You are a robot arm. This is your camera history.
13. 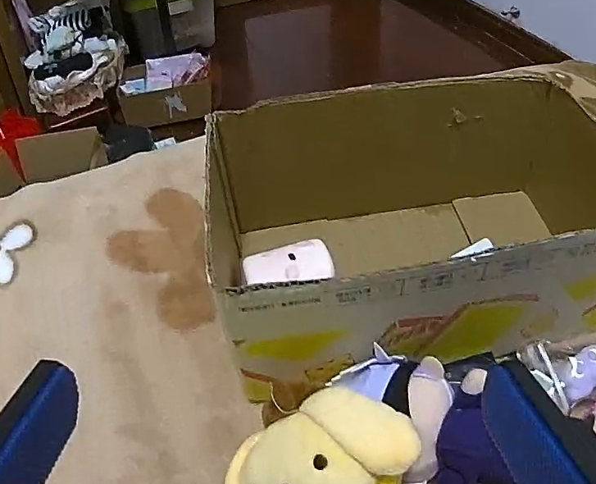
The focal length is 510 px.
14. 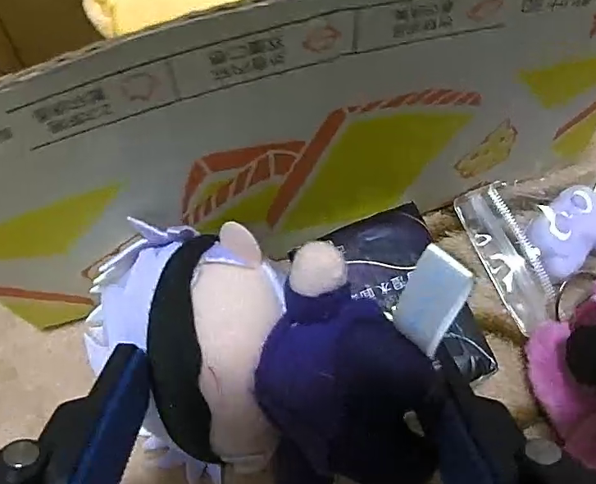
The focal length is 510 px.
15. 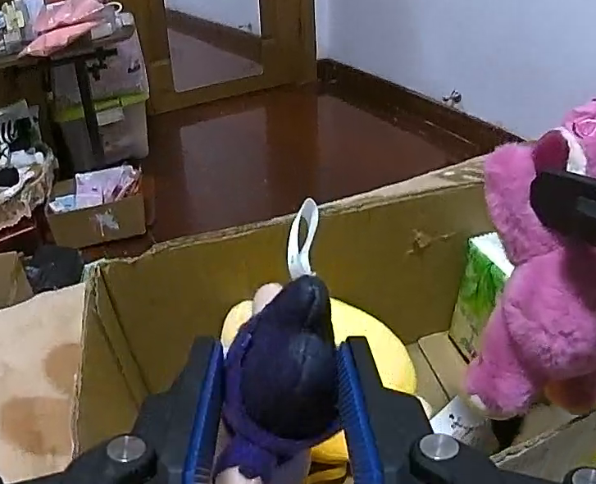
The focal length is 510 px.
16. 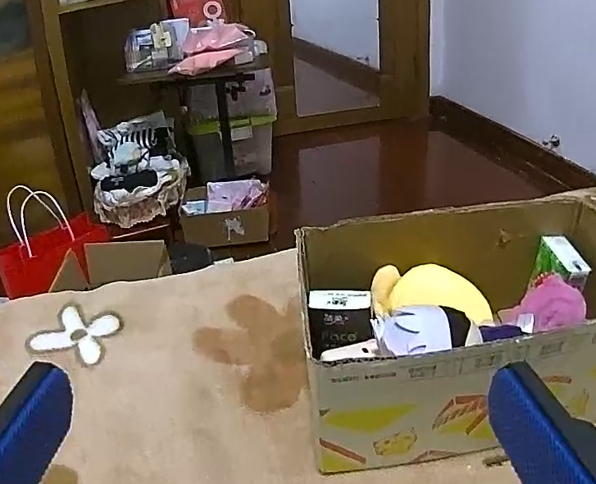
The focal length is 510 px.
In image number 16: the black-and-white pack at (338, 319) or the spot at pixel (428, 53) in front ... The black-and-white pack at (338, 319)
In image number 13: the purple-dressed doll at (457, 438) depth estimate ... 212 millimeters
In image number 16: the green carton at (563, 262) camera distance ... 355 millimeters
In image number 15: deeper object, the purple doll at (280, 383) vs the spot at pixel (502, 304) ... The spot at pixel (502, 304)
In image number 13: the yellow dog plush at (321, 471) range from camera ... 186 millimeters
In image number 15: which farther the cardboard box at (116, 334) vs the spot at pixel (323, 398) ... The cardboard box at (116, 334)
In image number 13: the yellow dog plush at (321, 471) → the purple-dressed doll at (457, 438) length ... 69 millimeters
